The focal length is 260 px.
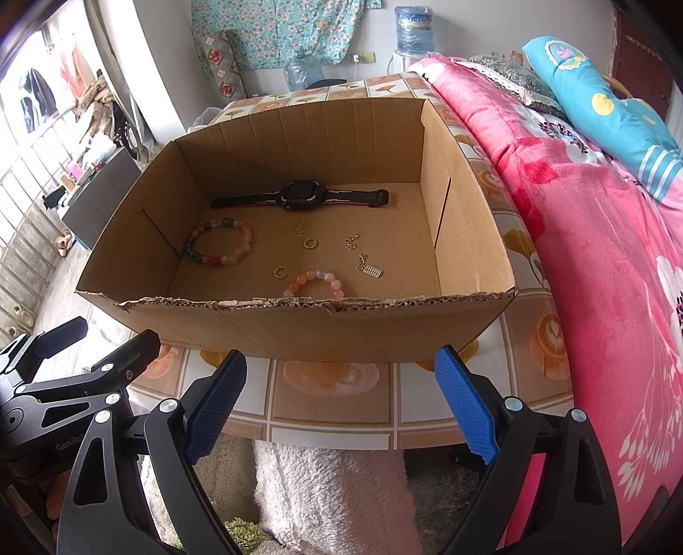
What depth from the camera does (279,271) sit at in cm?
25.4

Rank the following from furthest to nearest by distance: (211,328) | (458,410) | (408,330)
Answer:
(211,328), (408,330), (458,410)

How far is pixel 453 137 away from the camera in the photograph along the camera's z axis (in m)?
0.153

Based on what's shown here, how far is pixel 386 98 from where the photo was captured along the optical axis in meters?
0.211

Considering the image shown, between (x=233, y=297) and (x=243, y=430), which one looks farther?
(x=233, y=297)

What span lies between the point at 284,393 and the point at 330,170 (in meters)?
0.245

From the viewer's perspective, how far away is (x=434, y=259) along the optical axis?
23.8 centimetres

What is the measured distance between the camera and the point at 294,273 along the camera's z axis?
0.250 m

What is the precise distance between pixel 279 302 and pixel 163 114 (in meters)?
1.932

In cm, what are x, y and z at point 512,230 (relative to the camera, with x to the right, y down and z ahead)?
(18.4, -5.5, 22.9)

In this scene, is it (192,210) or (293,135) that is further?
(192,210)

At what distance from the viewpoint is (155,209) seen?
23.3 cm

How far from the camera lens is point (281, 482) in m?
0.170

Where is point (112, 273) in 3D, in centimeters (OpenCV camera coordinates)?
(-20.9, -0.8, 17.6)

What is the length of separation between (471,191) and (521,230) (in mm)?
151

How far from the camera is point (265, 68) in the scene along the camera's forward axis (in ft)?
4.754

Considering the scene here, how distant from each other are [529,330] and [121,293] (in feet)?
1.220
